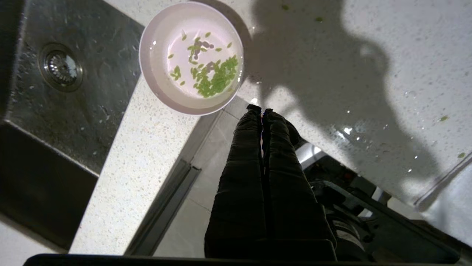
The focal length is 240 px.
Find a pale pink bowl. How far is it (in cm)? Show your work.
Location: (156, 78)
Edge pixels: (139, 53), (243, 62)
Apparent size = √((243 − 139)² + (62 − 53)²) = 104 px
Real size ≈ 12.3 cm
Distance = focal length × real size / apparent size = 240 × 12.3 / 104 = 28.4 cm
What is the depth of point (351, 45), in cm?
26.5
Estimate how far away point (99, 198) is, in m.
0.414
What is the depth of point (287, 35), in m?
0.275
